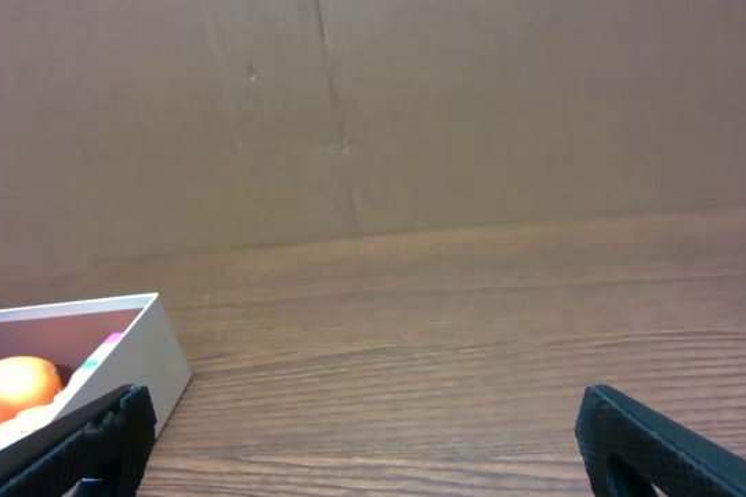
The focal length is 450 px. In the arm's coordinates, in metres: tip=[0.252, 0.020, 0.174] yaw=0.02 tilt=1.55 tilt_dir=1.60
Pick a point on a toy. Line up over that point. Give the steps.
Toy: pixel (14, 385)
Where the gripper would land: below the picture
Gap right in the picture ≈ -0.302 m
Gap up in the picture ≈ 0.197 m
Picture right, in the arm's axes = (cos(yaw), sin(yaw)) = (cos(0.02), sin(0.02)) = (1.000, 0.020)
Picture up, in the arm's axes = (-sin(yaw), cos(yaw)) = (-0.020, 1.000)
Move = gap right × picture right + gap up × picture up = -0.302 × (1.000, 0.020) + 0.197 × (-0.020, 1.000) = (-0.306, 0.191) m
Target = tip + move = (0.252, 0.020) + (-0.306, 0.191) = (-0.054, 0.211) m
Distance to move = √((-0.306)² + 0.191²) = 0.361 m
Lined up before moving (within 0.02 m)? 0.361 ≥ 0.02, so no
